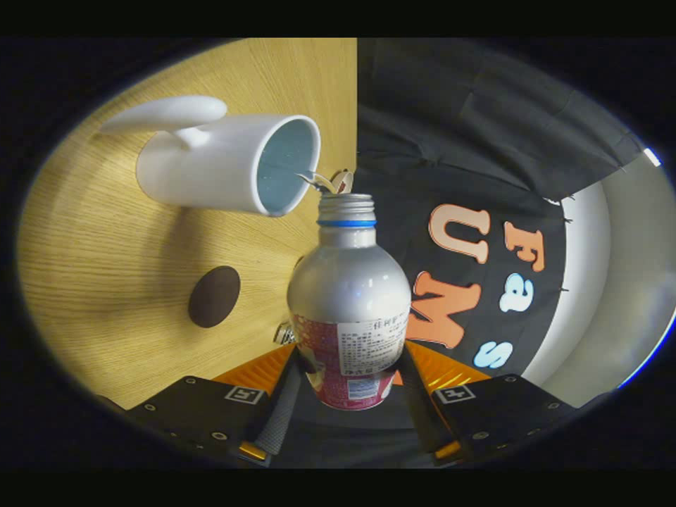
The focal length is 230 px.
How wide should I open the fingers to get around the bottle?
Probably around 2.4 inches.
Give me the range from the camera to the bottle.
3.8 inches from the camera.
